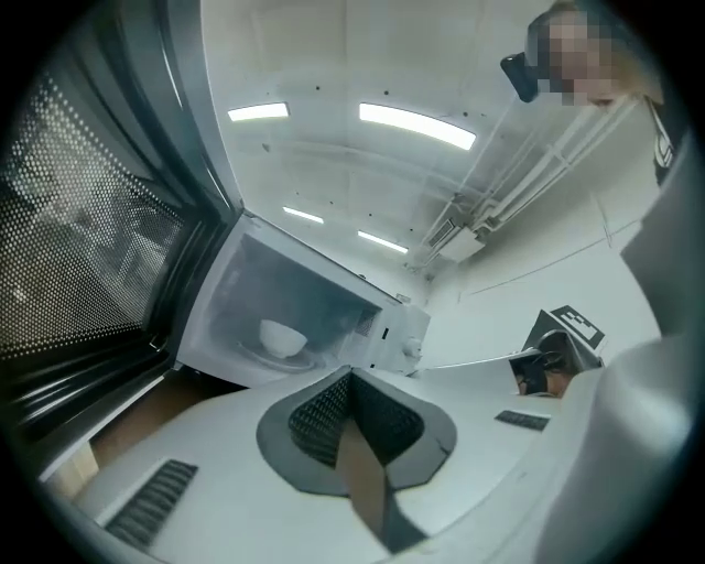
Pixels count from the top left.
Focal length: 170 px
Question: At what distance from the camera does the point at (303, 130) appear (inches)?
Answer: 88.7 inches.

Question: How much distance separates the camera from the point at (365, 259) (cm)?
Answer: 477.8 centimeters.

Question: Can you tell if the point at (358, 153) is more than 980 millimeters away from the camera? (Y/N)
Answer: Y.

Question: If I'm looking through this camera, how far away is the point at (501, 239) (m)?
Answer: 2.131 meters.

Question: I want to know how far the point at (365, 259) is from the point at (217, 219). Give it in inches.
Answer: 185.1 inches.

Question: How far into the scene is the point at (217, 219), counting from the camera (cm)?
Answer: 14.3 centimeters.

